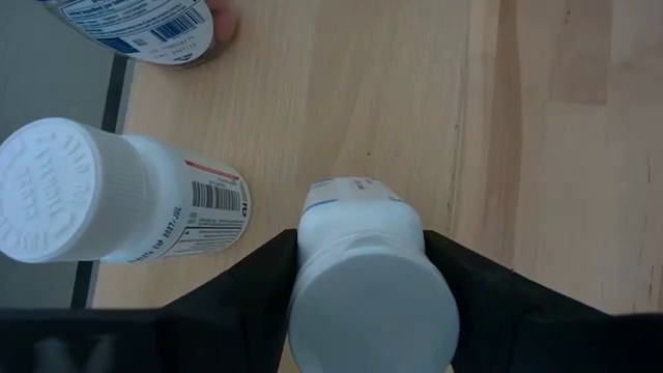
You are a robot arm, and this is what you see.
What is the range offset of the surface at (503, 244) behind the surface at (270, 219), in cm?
11.0
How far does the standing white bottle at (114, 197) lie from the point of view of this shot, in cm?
9.8
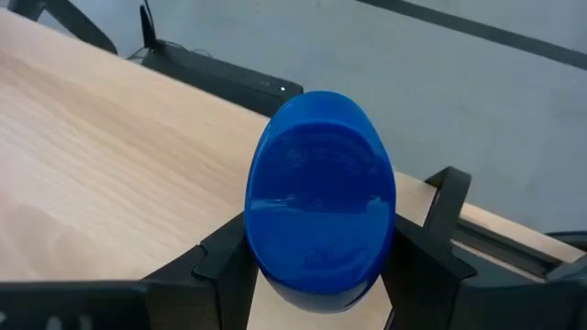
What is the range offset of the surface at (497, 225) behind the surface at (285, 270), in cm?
21.1
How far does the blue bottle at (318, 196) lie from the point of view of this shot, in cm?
7.6
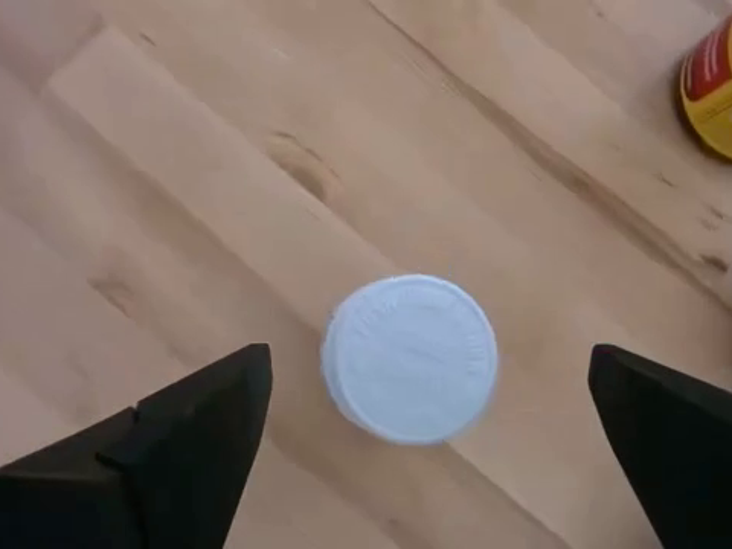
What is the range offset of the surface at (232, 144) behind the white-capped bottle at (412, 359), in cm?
10.4
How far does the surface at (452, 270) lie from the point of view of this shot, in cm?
22.6
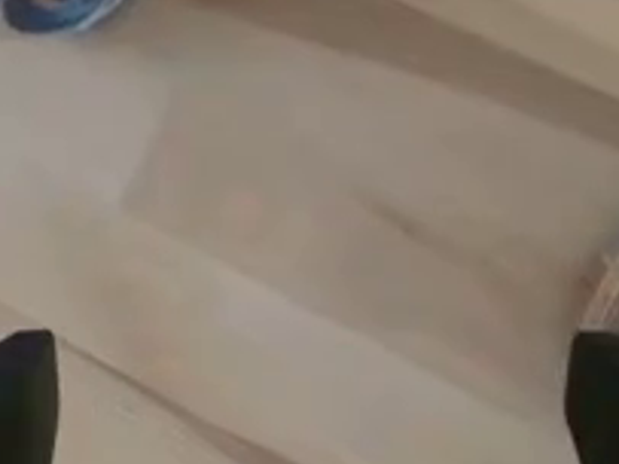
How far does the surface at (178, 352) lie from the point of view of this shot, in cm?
30.8
